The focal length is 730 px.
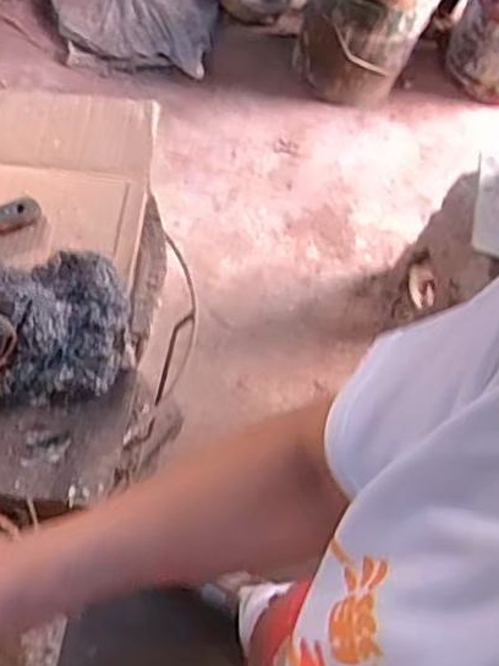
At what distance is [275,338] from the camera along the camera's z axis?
1.60 meters

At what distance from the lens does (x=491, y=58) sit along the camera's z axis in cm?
185.7

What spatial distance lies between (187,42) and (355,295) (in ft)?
2.70

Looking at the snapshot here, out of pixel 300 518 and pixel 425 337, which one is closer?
pixel 425 337

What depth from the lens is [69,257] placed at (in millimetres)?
697

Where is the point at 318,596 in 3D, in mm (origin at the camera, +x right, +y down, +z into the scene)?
(31, 126, 377)

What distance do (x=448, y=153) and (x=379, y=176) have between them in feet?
0.73

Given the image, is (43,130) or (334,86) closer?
(43,130)

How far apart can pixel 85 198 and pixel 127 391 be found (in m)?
0.22

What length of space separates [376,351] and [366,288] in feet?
4.36

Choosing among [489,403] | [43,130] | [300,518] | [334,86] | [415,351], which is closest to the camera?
[489,403]

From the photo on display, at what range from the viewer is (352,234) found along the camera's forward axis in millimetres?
1752

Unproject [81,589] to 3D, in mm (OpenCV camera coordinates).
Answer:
(-96, 143, 418)

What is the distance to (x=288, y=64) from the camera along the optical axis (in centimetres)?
192.1

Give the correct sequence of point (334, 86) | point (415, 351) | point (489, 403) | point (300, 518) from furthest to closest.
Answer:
point (334, 86) > point (300, 518) > point (415, 351) > point (489, 403)

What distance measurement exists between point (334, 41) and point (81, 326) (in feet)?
4.58

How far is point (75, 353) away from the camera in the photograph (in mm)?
661

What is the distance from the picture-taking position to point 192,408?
1498 millimetres

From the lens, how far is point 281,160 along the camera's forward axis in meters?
1.79

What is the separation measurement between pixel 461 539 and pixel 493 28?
1798mm

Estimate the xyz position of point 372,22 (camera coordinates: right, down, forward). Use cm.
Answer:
(27.3, -69.9, 164.7)

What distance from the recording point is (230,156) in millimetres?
1778
